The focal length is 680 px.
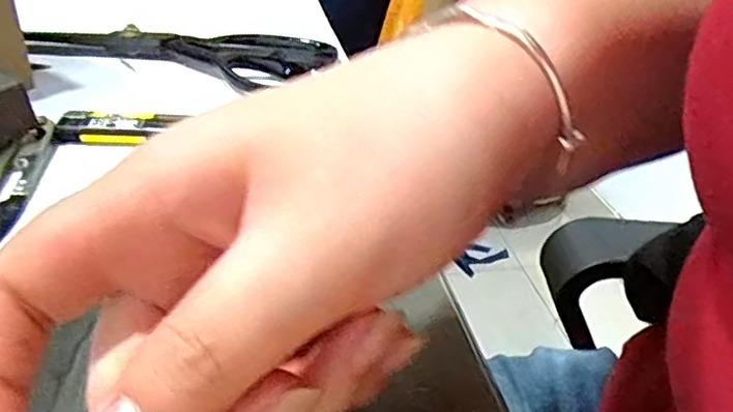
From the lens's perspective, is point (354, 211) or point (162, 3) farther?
point (162, 3)

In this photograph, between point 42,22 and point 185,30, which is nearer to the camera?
point 42,22

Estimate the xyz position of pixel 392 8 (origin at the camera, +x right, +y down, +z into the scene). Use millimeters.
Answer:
(61, -453, 1558)

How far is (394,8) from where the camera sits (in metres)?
1.558

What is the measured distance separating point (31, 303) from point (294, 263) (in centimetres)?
6.5

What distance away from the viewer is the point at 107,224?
5.78 inches

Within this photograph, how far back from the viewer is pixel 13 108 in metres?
0.316

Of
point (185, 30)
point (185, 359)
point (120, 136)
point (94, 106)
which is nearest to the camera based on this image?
point (185, 359)

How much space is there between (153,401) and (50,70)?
345 millimetres

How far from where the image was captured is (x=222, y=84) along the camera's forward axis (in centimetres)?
41.3

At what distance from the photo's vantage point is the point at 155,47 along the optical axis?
1.423 ft

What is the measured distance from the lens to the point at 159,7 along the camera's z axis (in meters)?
0.687

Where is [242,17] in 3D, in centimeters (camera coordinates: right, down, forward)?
(-13.4, -20.5, 73.5)

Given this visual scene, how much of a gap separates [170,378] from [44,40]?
14.87 inches

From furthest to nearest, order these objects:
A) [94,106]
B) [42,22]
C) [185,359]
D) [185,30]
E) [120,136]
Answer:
[185,30] → [42,22] → [94,106] → [120,136] → [185,359]

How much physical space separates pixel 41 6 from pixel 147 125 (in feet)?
1.292

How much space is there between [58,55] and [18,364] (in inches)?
13.34

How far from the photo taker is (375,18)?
5.378 feet

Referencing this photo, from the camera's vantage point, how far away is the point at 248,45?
42.8cm

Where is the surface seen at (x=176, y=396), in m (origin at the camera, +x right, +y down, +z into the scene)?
(-0.036, 0.036, 0.127)

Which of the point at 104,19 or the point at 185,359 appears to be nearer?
the point at 185,359

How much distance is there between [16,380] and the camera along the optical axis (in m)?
0.148

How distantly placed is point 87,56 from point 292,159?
1.141 ft
